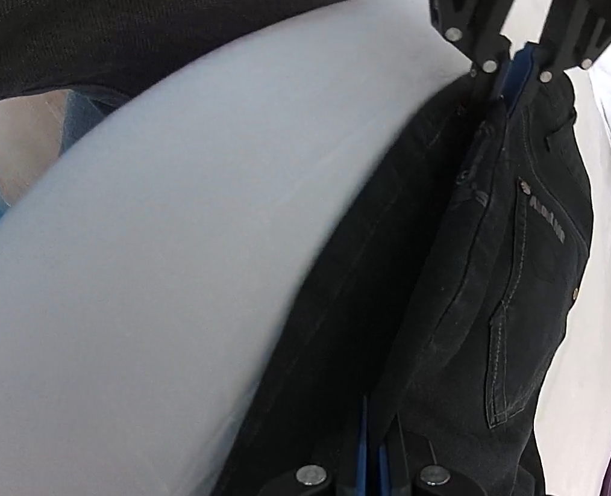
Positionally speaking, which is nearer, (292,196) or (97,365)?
(97,365)

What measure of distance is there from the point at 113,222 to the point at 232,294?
0.139 ft

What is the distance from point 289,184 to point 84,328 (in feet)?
0.26

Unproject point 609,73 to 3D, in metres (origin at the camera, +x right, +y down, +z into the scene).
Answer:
(0.774, -0.523, 0.665)

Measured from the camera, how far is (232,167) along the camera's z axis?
117 millimetres

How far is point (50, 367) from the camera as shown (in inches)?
3.18

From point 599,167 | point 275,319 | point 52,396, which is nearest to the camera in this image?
point 52,396

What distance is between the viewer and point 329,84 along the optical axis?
140 mm

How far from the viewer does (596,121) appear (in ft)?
2.08

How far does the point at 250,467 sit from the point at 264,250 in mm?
67

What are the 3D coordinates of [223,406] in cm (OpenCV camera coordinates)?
(-2.6, 4.6, 10.2)

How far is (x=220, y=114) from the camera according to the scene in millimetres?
116

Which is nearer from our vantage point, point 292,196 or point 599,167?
point 292,196

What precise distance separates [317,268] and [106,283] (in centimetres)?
6.6

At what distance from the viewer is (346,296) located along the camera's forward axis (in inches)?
4.72

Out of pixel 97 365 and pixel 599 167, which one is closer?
pixel 97 365

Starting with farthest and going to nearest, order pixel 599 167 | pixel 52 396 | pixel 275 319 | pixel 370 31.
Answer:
pixel 599 167 → pixel 370 31 → pixel 275 319 → pixel 52 396

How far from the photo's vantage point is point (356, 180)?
14.1cm

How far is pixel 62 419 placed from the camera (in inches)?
3.12

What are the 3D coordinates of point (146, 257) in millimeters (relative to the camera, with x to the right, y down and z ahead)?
(-46, 2, 100)

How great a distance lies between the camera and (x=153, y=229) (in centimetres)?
10.2

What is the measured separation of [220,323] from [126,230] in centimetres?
3.9

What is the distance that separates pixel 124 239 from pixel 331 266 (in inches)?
2.60
